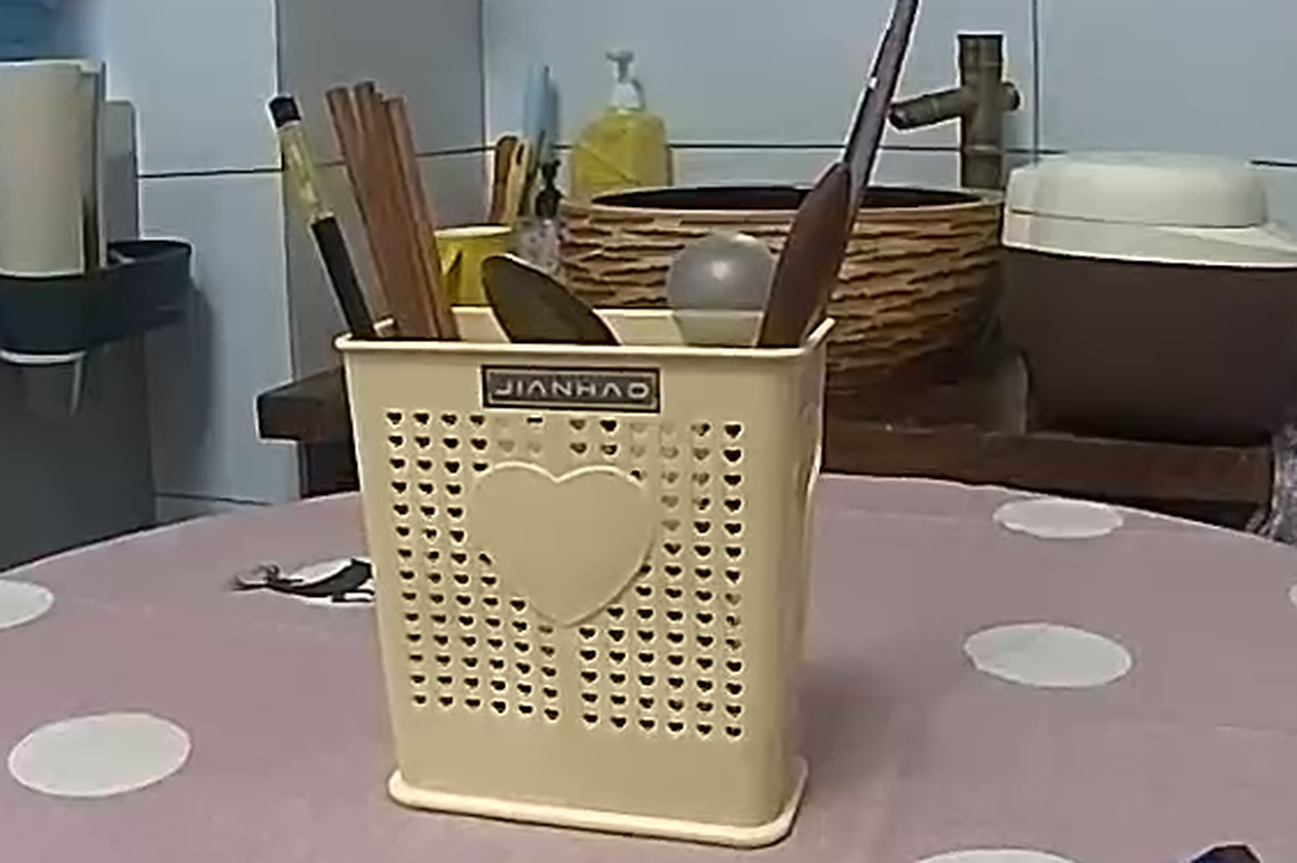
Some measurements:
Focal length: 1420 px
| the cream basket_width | 5.3 inches. |
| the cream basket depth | 16.3 inches. |
